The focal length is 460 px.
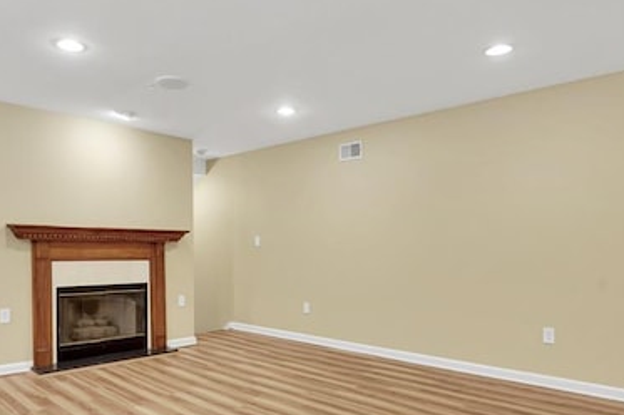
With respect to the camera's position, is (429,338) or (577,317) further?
(429,338)

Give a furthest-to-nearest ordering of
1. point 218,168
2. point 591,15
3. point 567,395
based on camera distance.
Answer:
point 218,168, point 567,395, point 591,15

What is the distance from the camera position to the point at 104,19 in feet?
9.24

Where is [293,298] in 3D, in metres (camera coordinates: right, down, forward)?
(-0.26, 1.20, 5.89)

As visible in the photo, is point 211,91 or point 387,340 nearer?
point 211,91

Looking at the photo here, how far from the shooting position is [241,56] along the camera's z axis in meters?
3.43

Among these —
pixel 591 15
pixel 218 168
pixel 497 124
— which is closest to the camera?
pixel 591 15

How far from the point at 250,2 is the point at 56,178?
9.54 feet

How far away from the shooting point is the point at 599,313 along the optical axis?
3.87 m

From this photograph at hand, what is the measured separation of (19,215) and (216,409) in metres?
2.71

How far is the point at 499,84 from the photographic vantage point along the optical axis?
424 cm

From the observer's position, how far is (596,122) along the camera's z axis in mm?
4074

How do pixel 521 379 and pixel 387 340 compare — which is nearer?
pixel 521 379

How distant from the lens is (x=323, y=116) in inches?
198

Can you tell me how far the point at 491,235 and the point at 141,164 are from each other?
3727 mm

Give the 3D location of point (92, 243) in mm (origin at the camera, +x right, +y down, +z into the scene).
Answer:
(-2290, 376, 4562)

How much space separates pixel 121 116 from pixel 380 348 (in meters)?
3.69

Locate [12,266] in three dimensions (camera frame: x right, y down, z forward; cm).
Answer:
(-282, 55, 401)

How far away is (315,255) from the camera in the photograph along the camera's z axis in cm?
574

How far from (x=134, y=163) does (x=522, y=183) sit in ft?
12.9

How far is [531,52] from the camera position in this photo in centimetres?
362

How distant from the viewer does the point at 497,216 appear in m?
4.47

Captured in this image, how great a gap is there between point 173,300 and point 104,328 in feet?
2.84
